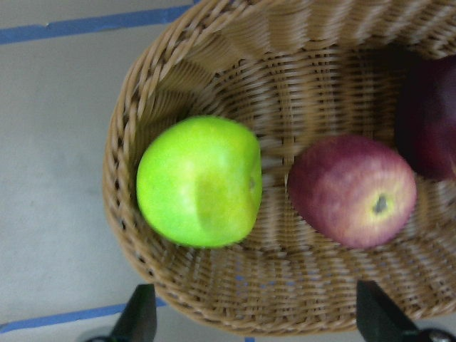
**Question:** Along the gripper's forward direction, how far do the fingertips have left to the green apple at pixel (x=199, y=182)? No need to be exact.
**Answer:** 3 cm

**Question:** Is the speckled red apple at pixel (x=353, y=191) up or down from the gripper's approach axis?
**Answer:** up

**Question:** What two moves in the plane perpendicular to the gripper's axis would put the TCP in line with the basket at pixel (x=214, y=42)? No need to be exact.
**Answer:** 2 cm left, 13 cm up

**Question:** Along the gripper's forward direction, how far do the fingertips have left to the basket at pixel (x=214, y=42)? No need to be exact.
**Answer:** 5 cm

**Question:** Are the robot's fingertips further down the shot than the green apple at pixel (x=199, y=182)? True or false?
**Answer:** true

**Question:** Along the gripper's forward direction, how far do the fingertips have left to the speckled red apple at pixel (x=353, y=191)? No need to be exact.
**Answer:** 5 cm

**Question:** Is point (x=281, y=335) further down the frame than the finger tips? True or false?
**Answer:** true

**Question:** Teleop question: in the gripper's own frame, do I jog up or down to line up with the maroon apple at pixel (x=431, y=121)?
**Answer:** up

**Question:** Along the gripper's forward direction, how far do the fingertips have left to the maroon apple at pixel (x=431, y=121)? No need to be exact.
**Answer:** 6 cm

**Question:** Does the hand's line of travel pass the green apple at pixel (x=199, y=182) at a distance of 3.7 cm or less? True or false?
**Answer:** false

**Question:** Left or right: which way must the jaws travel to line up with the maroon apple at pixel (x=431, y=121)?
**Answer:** right

